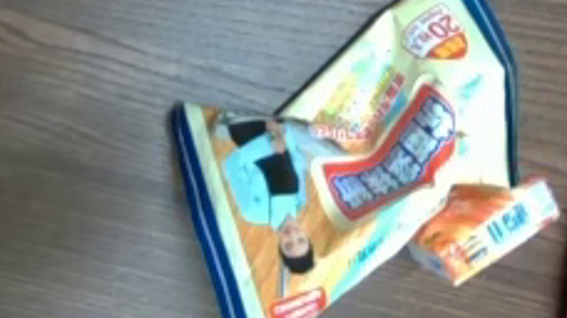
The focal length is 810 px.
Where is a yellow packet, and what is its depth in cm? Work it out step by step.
Position in the image: (322, 180)
Edges: (202, 245), (517, 79)
Size in the image = sqrt((517 - 202)^2 + (245 - 79)^2) = 356 px
Real size: about 19.8 cm
Depth = focal length * real size / size in the image = 810 * 19.8 / 356 = 45.1 cm
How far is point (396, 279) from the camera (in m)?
0.473
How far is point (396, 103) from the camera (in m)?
0.444
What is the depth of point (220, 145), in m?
0.418
